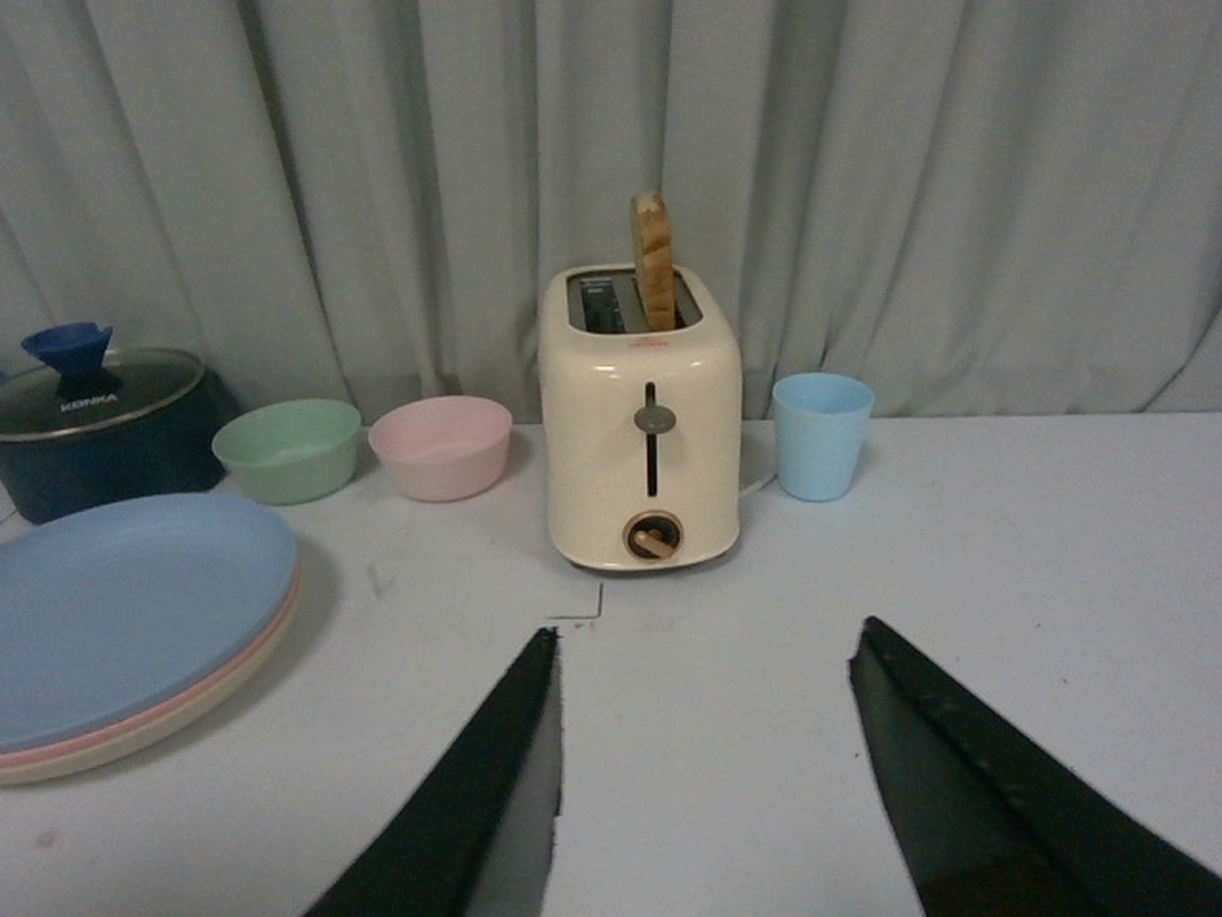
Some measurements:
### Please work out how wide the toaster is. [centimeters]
approx. 12.4 cm

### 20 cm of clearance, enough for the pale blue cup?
yes

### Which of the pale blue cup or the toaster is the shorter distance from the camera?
the toaster

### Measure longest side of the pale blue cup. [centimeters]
approx. 10.4 cm

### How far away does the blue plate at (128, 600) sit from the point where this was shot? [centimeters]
approx. 50.5 cm

